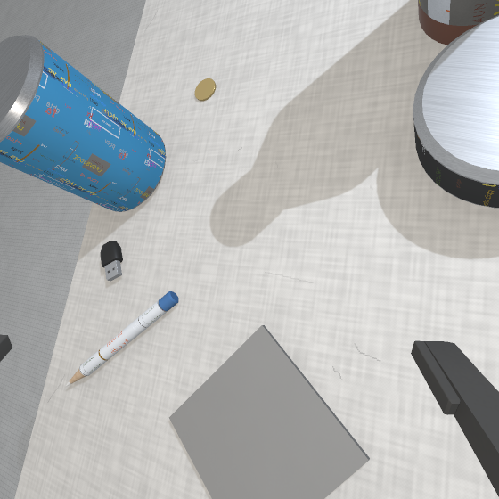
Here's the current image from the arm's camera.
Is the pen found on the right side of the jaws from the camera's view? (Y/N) N
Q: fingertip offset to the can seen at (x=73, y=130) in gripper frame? Left: 9.6 centimetres, up: 2.7 centimetres and forward: 15.0 centimetres
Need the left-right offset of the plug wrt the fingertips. Left: 9.7 centimetres
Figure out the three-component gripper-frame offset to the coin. Left: 2.9 centimetres, up: 4.5 centimetres and forward: 23.8 centimetres
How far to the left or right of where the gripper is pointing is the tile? Right: 1.7 centimetres
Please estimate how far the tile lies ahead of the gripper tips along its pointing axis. 6.1 centimetres
